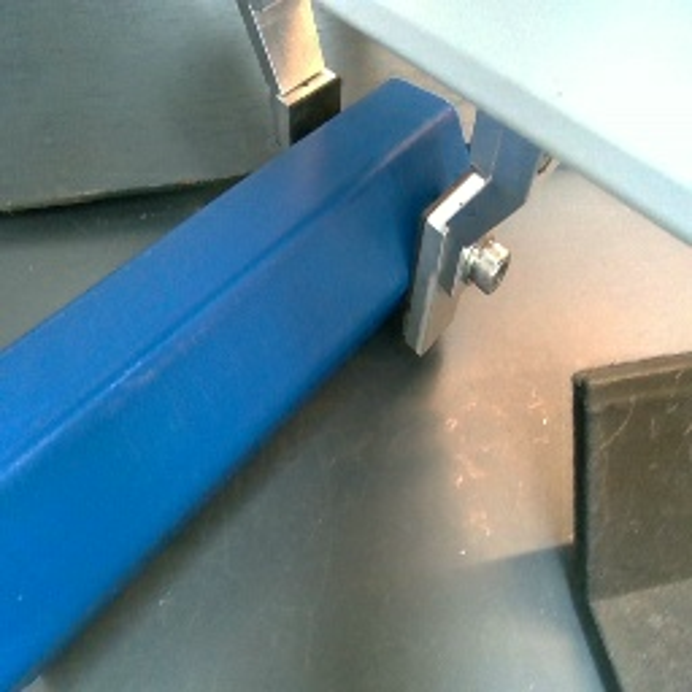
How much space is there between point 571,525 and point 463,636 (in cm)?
4.0

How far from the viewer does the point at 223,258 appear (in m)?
0.113

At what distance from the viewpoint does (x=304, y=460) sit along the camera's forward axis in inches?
5.01

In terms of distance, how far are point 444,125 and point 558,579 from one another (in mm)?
107

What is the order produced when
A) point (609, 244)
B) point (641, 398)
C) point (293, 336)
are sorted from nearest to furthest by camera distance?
point (641, 398), point (293, 336), point (609, 244)

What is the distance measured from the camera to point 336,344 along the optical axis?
128 mm

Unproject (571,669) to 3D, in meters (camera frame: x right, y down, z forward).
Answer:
(0.055, 0.057, 0.099)

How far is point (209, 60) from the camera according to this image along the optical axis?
182 mm

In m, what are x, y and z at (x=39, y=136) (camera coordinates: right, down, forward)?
(-0.127, -0.068, 0.178)

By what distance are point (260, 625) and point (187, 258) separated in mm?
74

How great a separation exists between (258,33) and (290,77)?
15 mm

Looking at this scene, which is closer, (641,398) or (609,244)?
(641,398)

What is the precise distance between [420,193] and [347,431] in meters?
0.062

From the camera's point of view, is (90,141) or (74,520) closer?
(74,520)

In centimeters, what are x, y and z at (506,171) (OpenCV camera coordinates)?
(4.6, -3.6, 11.3)

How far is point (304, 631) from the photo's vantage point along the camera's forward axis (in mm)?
104

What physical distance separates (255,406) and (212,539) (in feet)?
0.098

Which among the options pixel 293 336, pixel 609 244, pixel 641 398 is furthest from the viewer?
pixel 609 244

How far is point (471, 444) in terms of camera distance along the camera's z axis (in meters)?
0.129

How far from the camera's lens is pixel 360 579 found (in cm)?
11.0

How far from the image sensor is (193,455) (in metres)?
0.108

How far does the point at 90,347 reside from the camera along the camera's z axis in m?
0.101

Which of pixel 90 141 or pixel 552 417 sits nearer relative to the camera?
pixel 552 417
